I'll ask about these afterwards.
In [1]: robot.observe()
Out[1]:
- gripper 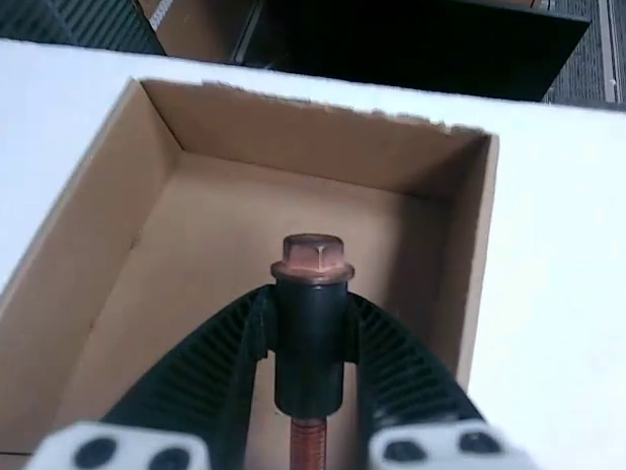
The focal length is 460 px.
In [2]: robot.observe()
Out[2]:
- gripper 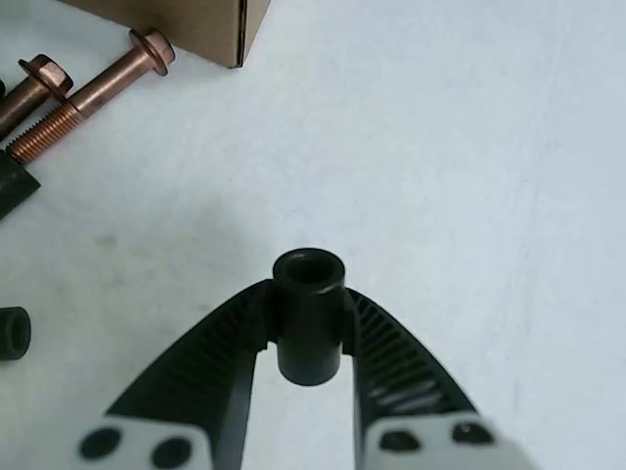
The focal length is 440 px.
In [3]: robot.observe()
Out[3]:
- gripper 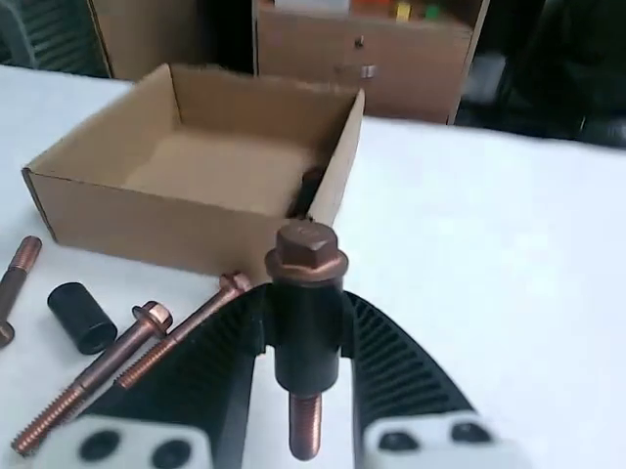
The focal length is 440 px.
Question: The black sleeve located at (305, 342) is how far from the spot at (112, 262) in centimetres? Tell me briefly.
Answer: Straight line: 17.2 cm.

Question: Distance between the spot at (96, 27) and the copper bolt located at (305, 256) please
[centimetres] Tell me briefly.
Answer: Just about 118.3 cm.

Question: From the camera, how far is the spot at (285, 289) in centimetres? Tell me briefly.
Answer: 11.7 cm.

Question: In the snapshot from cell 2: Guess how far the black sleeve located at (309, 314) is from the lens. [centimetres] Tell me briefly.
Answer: About 11.7 cm from the camera.

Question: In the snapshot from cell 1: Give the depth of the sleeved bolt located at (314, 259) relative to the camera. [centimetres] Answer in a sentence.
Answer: That's 11.9 cm.

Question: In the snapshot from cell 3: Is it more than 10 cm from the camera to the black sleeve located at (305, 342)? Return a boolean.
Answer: True

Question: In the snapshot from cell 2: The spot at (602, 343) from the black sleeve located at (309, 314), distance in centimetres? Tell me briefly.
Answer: Around 16.6 cm, point to point.

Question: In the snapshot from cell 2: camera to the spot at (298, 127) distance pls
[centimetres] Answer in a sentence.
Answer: Its depth is about 20.6 cm.

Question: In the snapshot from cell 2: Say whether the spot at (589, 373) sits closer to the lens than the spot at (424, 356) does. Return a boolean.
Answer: False

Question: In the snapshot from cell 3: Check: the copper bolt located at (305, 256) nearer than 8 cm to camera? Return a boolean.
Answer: False

